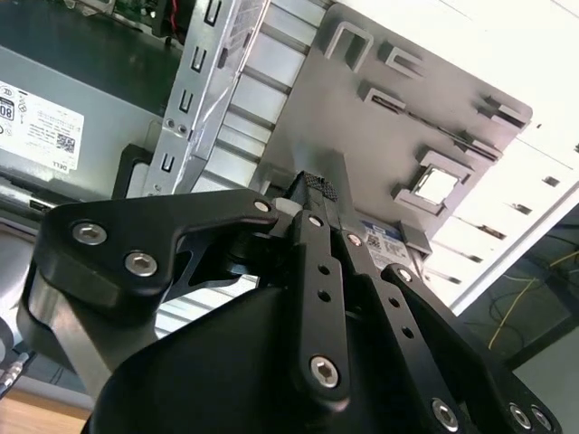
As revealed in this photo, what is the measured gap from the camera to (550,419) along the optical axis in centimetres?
8.4

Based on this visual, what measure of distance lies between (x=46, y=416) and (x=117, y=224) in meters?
1.105

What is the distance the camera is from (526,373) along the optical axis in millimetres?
1740

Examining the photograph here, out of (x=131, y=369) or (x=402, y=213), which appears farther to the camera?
(x=402, y=213)

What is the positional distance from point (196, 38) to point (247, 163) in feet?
0.728

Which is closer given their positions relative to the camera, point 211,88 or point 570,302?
point 211,88

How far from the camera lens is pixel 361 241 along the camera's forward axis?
132 millimetres

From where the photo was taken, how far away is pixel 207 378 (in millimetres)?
63

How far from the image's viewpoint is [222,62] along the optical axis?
184mm

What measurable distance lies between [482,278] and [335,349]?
45.9 cm

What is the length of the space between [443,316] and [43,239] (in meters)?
0.106

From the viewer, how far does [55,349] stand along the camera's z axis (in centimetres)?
8.2

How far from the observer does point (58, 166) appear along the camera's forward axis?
218 millimetres

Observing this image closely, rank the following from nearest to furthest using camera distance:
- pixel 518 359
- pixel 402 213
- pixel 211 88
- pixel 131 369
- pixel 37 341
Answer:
pixel 131 369
pixel 37 341
pixel 211 88
pixel 402 213
pixel 518 359

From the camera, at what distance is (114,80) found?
0.685 ft

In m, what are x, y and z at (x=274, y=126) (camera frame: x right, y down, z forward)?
(-0.014, -0.089, 0.363)

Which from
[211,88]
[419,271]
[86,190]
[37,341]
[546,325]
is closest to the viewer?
[37,341]

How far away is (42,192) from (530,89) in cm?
41.1

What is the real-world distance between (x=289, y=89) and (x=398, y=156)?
0.420 ft

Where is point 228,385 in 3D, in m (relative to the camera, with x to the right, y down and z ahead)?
(-0.011, 0.030, 0.063)

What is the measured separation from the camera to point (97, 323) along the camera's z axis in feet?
0.228

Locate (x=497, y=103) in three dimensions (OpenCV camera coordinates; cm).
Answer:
(18.6, -9.9, 31.7)

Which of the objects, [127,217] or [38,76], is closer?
[127,217]
